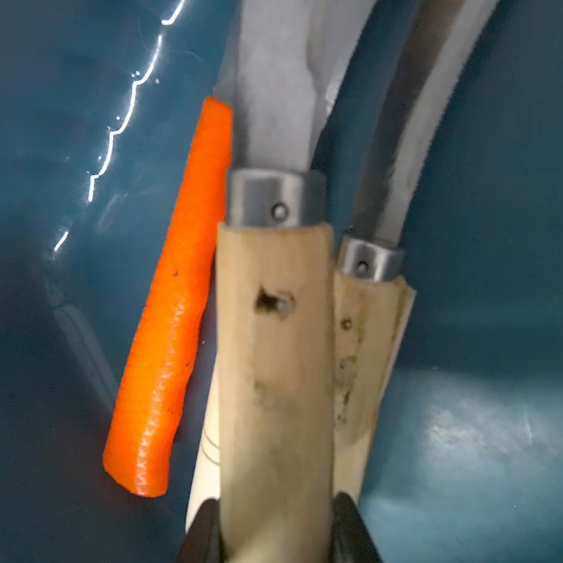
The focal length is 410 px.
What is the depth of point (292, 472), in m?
0.069
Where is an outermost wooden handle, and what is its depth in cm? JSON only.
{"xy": [276, 352], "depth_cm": 6.5}
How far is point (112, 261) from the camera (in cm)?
17.4
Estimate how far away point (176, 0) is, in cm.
12.5
